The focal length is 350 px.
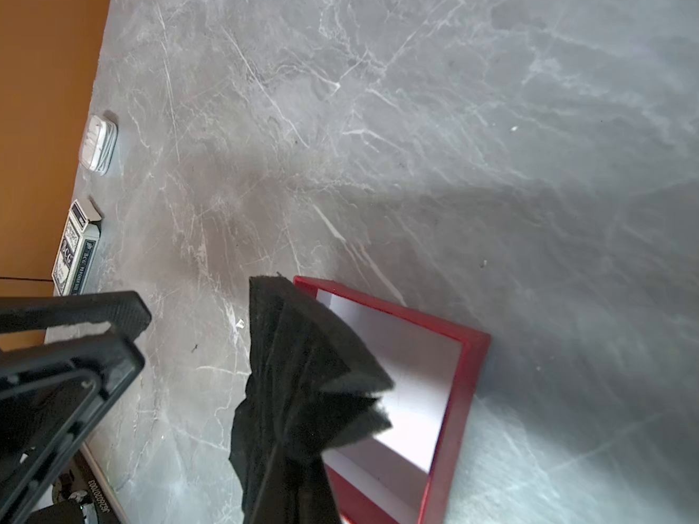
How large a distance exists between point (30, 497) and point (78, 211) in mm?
377

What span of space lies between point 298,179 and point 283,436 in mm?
163

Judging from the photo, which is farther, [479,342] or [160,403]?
[160,403]

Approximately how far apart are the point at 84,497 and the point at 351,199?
1.221 feet

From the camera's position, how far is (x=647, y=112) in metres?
0.136

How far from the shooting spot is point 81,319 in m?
0.122

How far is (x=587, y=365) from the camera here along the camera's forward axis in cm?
13.7

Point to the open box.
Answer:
[460, 405]

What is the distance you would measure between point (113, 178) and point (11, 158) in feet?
0.655

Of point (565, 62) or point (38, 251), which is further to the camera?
point (38, 251)

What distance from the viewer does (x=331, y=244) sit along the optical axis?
0.653 feet

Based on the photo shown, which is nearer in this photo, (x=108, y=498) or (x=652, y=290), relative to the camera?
(x=652, y=290)

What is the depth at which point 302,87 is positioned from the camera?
223 millimetres

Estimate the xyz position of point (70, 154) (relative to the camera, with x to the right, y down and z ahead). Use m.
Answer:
(-0.417, -0.150, 0.473)

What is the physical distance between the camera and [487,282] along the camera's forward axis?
15.6 cm

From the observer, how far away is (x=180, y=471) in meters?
0.252

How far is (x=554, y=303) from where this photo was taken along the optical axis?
14.3cm

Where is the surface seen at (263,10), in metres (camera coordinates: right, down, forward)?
(-0.064, -0.173, 0.252)
